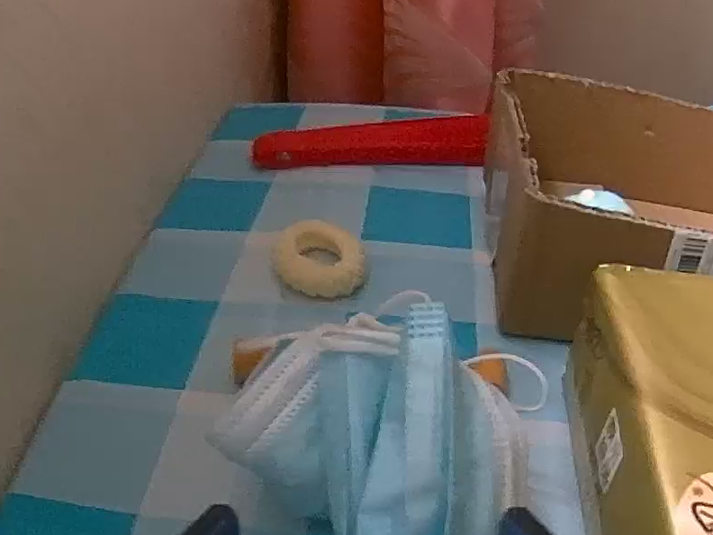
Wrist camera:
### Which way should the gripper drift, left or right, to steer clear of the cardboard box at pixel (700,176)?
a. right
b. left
b

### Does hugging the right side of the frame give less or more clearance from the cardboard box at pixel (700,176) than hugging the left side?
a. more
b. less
b

